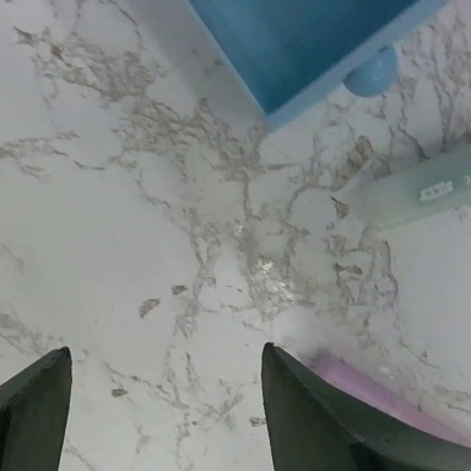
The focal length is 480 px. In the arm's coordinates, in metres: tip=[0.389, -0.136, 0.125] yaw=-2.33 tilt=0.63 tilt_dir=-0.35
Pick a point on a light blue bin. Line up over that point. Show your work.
Light blue bin: at (292, 49)
Going straight down, the gripper lands at: (227, 268)
Error right in the picture ≈ 0.027 m
Error up in the picture ≈ 0.101 m
Picture right, in the arm's axes = (cos(yaw), sin(yaw)) = (cos(-2.33), sin(-2.33)) = (-0.688, -0.725)
Picture up, in the arm's axes = (-sin(yaw), cos(yaw)) = (0.725, -0.688)
Move = error right × picture right + error up × picture up = 0.027 × (-0.688, -0.725) + 0.101 × (0.725, -0.688) = (0.055, -0.089) m
New position = tip + move = (0.389, -0.136) + (0.055, -0.089) = (0.444, -0.225) m
Length of the move = √(0.055² + (-0.089)²) = 0.105 m
Lined up before moving (within 0.02 m)? 0.105 ≥ 0.02, so no
